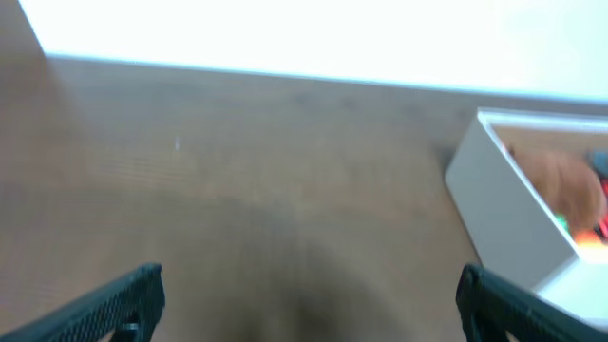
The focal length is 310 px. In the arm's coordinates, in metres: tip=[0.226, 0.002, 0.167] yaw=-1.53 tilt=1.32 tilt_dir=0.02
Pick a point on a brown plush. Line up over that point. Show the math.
Brown plush: at (562, 177)
Going straight down, the gripper lands: below the picture
Error right in the picture ≈ 0.252 m
Error up in the picture ≈ 0.168 m
Picture right, in the arm's axes = (cos(yaw), sin(yaw)) = (cos(-1.53), sin(-1.53)) = (0.041, -0.999)
Picture up, in the arm's axes = (-sin(yaw), cos(yaw)) = (0.999, 0.041)
Move = error right · picture right + error up · picture up = 0.252 · (0.041, -0.999) + 0.168 · (0.999, 0.041) = (0.178, -0.245) m
New position = tip + move = (0.226, 0.002) + (0.178, -0.245) = (0.404, -0.243) m
Length of the move = √(0.178² + (-0.245)²) = 0.303 m
Lined up already (within 0.02 m)? 0.303 ≥ 0.02, so no
